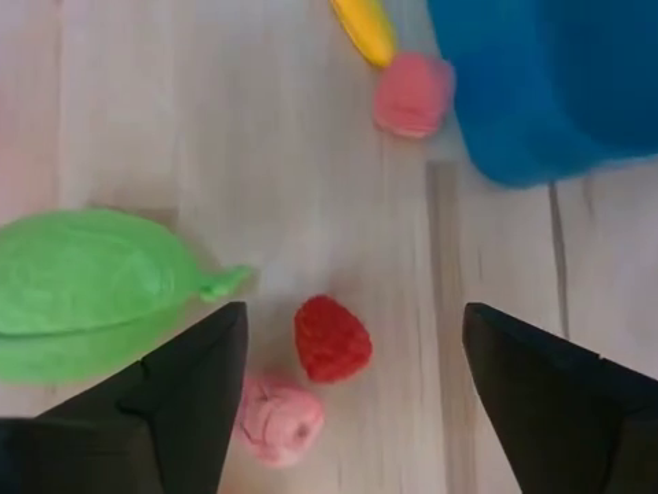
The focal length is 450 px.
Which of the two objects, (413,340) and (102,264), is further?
(413,340)

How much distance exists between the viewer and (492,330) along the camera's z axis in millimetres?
92

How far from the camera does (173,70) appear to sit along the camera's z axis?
0.534 feet

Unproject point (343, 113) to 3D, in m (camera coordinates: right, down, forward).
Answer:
(0.005, -0.048, 0.161)

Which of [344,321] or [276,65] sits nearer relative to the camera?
[344,321]

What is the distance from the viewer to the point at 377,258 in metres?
0.156

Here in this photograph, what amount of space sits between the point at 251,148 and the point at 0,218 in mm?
93

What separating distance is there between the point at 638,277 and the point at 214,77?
16.7cm

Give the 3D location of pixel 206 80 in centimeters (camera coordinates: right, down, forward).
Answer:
(-4.5, -6.1, 16.2)

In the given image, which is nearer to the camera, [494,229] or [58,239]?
[58,239]

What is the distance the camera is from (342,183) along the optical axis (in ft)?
0.522

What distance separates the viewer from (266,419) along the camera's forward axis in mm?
131

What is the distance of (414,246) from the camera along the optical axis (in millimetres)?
157

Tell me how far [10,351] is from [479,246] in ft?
0.463

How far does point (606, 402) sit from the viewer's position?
0.205 feet

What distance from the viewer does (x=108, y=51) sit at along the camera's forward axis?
0.536ft

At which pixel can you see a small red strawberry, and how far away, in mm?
[331,338], 137 mm

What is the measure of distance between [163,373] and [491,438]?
4.78 inches

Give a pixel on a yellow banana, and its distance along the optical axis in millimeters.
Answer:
[365,29], 154 millimeters

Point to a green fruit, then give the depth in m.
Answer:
(69,291), 0.108 m
